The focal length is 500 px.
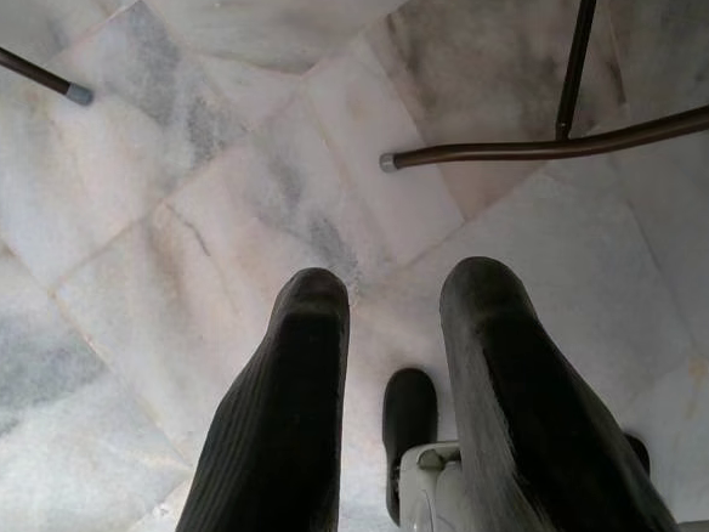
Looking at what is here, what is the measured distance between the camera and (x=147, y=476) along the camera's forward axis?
670 millimetres

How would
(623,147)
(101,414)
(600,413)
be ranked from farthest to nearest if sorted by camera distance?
(101,414), (623,147), (600,413)

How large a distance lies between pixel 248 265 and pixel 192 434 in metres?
0.236

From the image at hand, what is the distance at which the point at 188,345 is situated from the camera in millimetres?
680

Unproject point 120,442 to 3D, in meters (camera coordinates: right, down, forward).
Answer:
(-0.311, 0.235, 0.674)

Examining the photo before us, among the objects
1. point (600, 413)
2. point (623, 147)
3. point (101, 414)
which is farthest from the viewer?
point (101, 414)

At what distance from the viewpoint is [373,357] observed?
67.4cm

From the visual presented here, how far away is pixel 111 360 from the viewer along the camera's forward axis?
68.2 centimetres

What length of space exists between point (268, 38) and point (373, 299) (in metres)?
0.405

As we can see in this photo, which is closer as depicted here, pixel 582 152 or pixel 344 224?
pixel 582 152

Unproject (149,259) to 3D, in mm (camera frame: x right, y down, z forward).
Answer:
(-281, -9, 691)

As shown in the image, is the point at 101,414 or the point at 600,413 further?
the point at 101,414

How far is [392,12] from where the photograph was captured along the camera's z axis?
71.7cm

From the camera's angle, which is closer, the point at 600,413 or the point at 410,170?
the point at 600,413

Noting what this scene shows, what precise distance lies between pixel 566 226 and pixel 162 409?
60.0 cm

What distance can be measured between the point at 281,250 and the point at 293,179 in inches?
3.99

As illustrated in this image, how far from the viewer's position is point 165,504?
0.667 metres

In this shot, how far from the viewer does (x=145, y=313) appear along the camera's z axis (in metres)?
0.685

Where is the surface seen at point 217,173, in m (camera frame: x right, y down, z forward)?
(-0.191, -0.130, 0.699)

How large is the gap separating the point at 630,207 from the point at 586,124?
0.129 m

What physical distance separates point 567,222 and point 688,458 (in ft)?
1.151

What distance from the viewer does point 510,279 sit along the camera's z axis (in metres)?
0.093

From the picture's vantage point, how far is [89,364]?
68.2 centimetres
